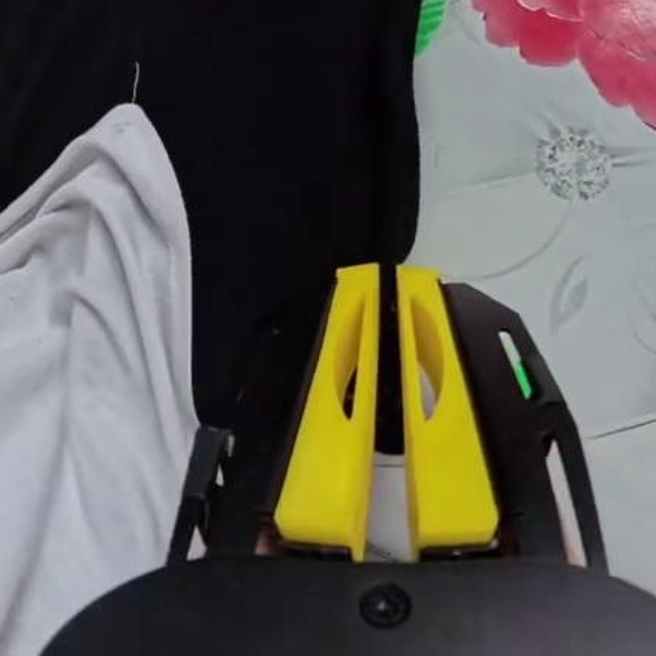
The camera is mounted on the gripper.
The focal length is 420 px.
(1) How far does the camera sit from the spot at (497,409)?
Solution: 7.5 centimeters
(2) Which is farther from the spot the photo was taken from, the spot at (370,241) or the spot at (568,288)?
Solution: the spot at (370,241)
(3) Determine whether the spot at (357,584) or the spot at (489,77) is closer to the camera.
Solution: the spot at (357,584)
